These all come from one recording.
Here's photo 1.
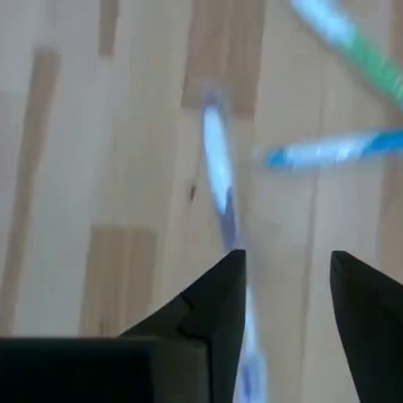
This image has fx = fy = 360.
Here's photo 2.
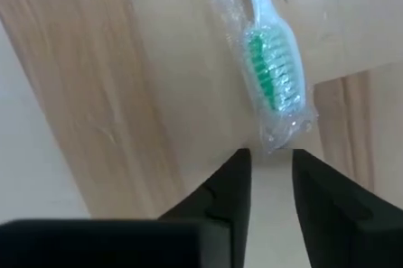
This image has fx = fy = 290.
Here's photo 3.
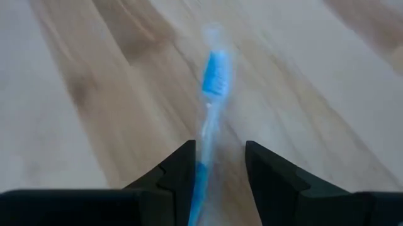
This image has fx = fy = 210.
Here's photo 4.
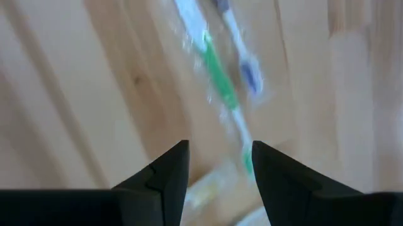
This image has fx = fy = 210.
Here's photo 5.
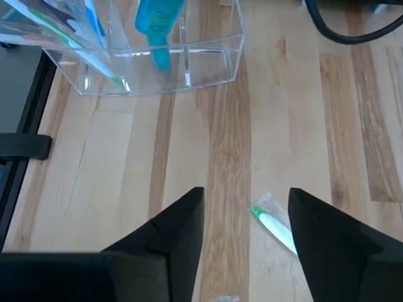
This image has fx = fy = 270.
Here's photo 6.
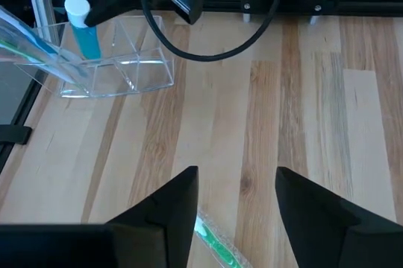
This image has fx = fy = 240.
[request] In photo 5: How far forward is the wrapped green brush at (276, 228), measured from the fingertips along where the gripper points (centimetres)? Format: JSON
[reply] {"value_cm": 13}
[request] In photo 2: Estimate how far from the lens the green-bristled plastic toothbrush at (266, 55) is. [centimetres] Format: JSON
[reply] {"value_cm": 9}
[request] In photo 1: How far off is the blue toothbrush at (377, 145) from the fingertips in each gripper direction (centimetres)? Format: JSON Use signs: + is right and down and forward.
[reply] {"right_cm": 7, "down_cm": -1, "forward_cm": 14}
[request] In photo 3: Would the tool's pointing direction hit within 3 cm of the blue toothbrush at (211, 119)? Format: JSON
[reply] {"value": true}
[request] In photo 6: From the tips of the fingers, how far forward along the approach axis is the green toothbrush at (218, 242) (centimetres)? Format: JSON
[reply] {"value_cm": 11}
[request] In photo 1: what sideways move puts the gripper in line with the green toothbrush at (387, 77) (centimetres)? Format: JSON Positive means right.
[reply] {"right_cm": 8}
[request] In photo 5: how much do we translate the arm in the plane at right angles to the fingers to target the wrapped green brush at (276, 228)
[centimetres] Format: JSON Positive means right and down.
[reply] {"right_cm": 4, "down_cm": 11}
